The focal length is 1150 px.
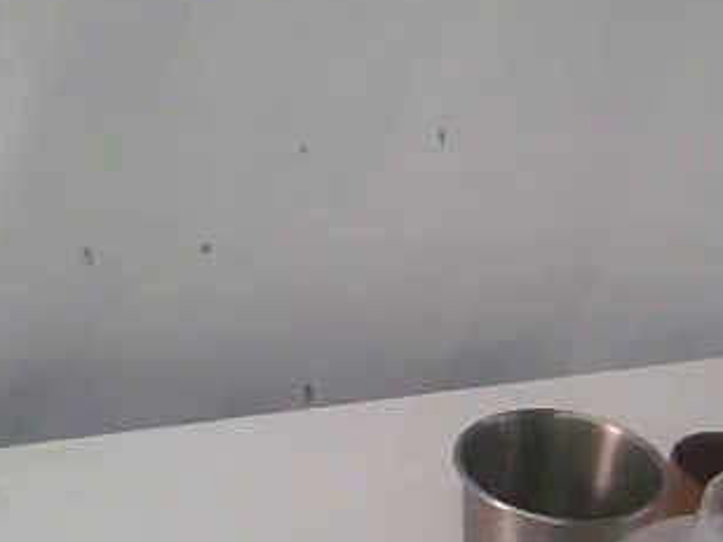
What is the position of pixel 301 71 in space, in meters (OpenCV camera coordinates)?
(-0.036, -0.123, 0.723)

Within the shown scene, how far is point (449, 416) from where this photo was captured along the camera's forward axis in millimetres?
762

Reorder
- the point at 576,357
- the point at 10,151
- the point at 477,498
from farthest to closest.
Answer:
1. the point at 576,357
2. the point at 10,151
3. the point at 477,498

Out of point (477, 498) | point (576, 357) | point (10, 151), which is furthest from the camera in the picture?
point (576, 357)

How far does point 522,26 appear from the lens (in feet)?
2.498

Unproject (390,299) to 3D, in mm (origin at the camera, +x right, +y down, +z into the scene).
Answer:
(21, 20, 807)

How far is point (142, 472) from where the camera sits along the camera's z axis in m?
0.684

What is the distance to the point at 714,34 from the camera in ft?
2.668

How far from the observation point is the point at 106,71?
2.249ft

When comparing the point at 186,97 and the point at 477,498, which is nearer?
the point at 477,498

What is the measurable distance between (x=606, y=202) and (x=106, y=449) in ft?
1.273

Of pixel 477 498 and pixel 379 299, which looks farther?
pixel 379 299

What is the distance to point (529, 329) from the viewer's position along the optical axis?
0.856m

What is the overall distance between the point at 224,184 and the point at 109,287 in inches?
3.73

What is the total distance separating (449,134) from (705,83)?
0.204 meters

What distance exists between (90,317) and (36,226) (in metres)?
0.068

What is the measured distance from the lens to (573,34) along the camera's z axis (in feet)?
2.545

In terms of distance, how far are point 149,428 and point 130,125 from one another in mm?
205

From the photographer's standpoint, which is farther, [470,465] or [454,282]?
[454,282]

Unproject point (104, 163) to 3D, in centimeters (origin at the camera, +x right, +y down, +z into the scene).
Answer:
(-15.0, -6.3, 70.4)

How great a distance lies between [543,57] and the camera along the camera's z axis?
0.775m

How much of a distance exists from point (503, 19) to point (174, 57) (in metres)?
0.213

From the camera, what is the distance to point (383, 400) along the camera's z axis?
0.839 metres
